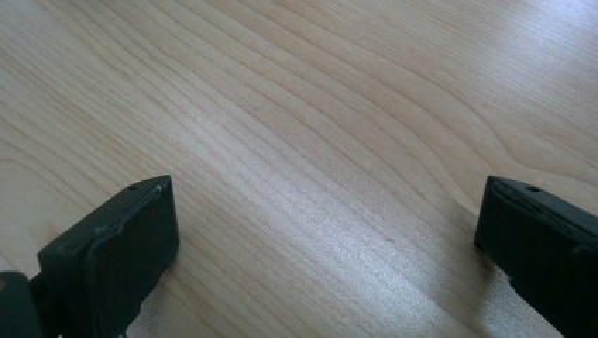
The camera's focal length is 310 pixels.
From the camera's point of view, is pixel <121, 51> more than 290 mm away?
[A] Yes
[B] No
[B] No
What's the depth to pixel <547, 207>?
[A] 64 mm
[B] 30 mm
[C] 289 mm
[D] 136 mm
[A] 64 mm
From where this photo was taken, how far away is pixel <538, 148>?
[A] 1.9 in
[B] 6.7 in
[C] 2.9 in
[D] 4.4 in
[D] 4.4 in
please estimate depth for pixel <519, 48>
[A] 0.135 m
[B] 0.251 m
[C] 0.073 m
[A] 0.135 m
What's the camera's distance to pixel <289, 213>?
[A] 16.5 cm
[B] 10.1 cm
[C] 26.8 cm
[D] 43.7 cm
[B] 10.1 cm
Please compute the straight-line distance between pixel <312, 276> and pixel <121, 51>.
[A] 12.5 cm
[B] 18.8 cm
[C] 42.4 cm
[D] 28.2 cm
[A] 12.5 cm
